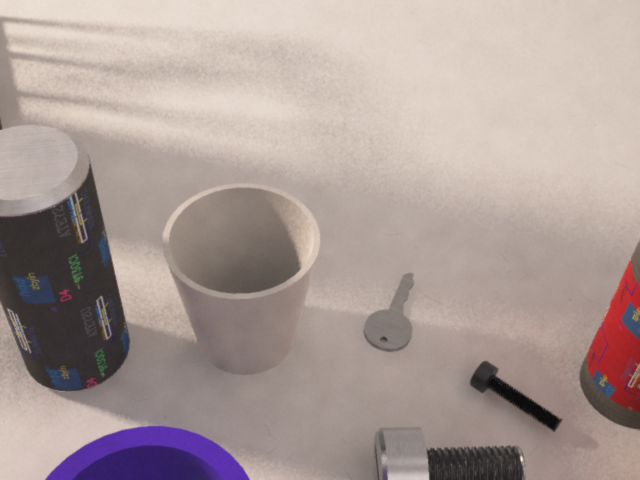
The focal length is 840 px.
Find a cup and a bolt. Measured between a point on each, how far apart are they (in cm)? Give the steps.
Cup: at (242, 259), depth ≈ 44.7 cm
Bolt: at (513, 396), depth ≈ 41.8 cm
Difference across the image ≈ 15.2 cm
Depth difference = 44.7 - 41.8 = 2.9 cm
Distance = √(difference across the image² + depth difference²) = √(15.2² + 2.9²) = 15.5 cm
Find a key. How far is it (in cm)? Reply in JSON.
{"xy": [391, 321], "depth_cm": 45.6}
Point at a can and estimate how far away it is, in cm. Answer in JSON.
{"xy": [57, 262], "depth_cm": 35.1}
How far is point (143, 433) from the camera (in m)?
0.355
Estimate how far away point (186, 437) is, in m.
0.355
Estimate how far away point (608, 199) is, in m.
0.531
